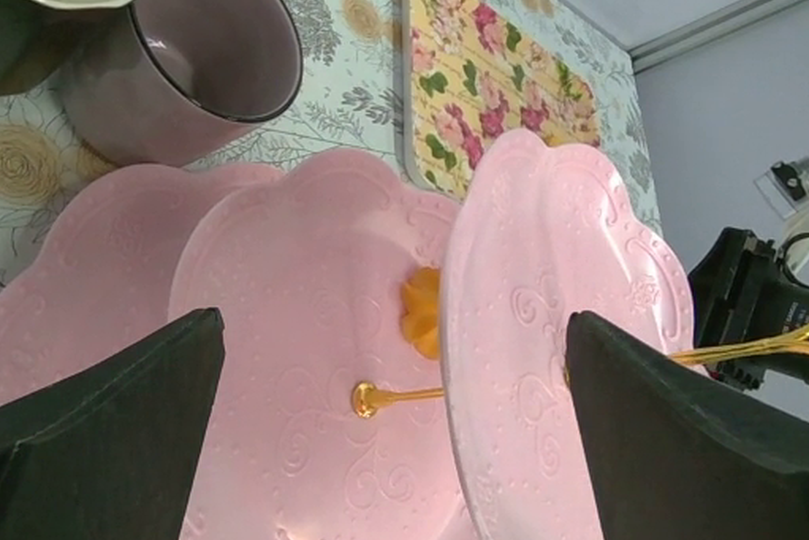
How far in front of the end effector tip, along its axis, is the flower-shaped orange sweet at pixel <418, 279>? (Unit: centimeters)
The flower-shaped orange sweet at pixel <418, 279>: 9.9 cm.
